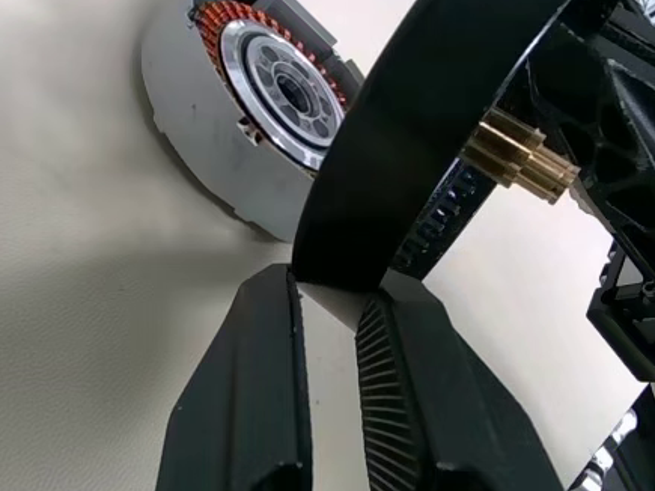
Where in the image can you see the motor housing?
(246, 95)

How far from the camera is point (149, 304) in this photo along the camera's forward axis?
0.137 meters

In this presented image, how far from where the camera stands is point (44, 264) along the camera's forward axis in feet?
0.391

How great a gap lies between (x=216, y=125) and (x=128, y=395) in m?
0.072

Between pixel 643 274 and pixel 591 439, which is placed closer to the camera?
pixel 643 274

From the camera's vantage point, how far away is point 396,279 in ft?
0.300

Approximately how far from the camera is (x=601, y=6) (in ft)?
0.356

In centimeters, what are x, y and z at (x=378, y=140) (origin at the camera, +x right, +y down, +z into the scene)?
(0.6, -1.3, 7.6)

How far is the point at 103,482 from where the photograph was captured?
0.109 meters

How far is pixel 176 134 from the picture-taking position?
0.526ft

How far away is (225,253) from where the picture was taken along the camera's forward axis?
0.166 m

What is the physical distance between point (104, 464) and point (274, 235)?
3.61 inches

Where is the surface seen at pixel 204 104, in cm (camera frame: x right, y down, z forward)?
(-3.2, -3.7, 15.3)

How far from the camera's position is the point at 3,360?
0.343ft

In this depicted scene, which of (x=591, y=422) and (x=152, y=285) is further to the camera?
(x=591, y=422)

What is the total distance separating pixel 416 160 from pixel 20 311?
0.271ft

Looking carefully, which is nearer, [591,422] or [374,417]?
[374,417]

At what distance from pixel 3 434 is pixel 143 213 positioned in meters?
0.066
